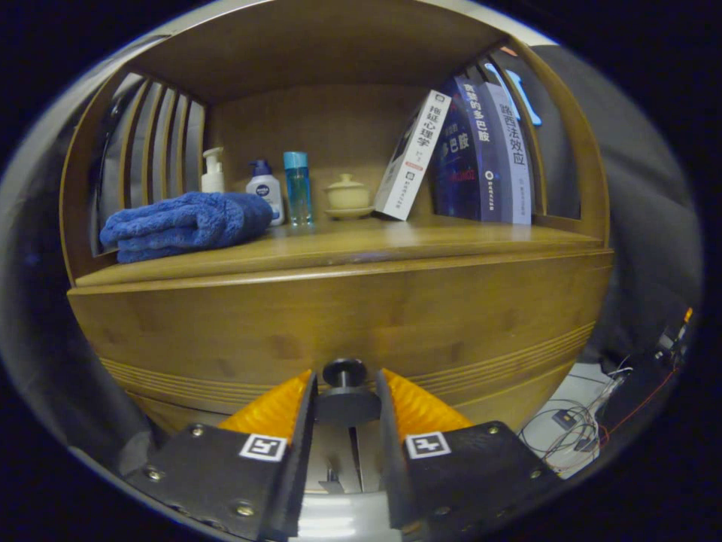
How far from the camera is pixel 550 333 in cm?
15.8

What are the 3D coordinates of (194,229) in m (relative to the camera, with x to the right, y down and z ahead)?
(-0.145, -0.043, 0.178)

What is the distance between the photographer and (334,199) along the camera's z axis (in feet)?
1.232

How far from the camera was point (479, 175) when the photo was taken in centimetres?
27.7

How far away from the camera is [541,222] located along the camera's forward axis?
0.255 m

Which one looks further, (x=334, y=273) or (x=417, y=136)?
(x=417, y=136)

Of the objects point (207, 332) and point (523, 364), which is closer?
point (207, 332)

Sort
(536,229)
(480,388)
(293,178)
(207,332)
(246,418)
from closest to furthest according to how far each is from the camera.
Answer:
(246,418) < (207,332) < (480,388) < (536,229) < (293,178)

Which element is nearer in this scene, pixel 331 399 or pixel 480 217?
pixel 331 399

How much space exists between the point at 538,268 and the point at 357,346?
0.141 meters

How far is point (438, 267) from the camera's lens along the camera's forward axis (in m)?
0.132

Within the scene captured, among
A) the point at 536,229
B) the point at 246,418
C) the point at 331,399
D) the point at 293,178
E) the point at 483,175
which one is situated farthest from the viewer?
the point at 293,178

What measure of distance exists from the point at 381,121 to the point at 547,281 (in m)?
0.478

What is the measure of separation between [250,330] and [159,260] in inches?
5.12

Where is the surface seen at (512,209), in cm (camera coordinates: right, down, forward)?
(19.8, -9.3, 26.8)

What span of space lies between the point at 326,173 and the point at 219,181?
0.690 ft

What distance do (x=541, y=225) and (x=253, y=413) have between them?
364 millimetres

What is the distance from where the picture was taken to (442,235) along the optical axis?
0.589 ft

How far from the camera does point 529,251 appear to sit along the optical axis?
14.8 centimetres

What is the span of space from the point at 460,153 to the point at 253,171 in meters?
0.346

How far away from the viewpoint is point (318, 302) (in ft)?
0.423

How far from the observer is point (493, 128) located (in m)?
0.247

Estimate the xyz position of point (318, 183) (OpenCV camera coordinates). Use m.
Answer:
(-0.083, -0.203, 0.463)
